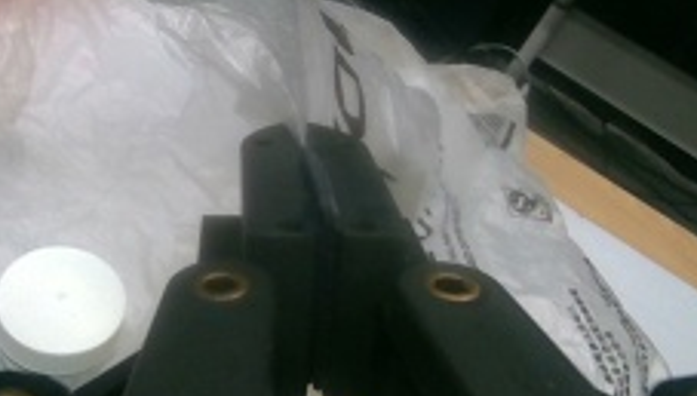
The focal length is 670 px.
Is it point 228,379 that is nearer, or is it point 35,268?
point 228,379

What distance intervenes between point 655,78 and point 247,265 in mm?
1735

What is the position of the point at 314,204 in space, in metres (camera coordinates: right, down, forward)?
(-0.005, 0.001, 0.089)

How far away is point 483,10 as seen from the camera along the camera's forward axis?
1.744 m

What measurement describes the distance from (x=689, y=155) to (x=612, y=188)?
51.78 inches

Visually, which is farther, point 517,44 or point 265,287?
point 517,44

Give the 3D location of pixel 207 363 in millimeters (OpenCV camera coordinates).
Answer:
(-13, 15, 61)

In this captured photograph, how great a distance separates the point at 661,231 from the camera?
0.487 meters

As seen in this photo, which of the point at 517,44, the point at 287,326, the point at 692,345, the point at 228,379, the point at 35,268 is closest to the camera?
the point at 228,379

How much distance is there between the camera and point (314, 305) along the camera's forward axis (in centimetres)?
8.3

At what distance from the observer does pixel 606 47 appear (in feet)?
5.419

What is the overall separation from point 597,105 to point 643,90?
10.5 cm

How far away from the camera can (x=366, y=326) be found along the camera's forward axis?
0.081 meters

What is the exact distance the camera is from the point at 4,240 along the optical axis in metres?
0.261

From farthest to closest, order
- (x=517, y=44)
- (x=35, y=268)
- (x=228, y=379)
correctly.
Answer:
(x=517, y=44), (x=35, y=268), (x=228, y=379)

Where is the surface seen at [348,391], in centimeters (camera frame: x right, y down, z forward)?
(0.0, 2.3, 8.2)

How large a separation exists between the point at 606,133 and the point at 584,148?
0.248ft

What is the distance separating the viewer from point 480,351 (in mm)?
66

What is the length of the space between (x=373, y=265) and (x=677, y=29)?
1.689 metres

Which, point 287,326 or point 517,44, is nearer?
point 287,326

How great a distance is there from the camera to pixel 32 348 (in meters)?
0.181

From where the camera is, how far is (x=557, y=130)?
173.3 cm

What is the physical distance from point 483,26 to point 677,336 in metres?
1.466
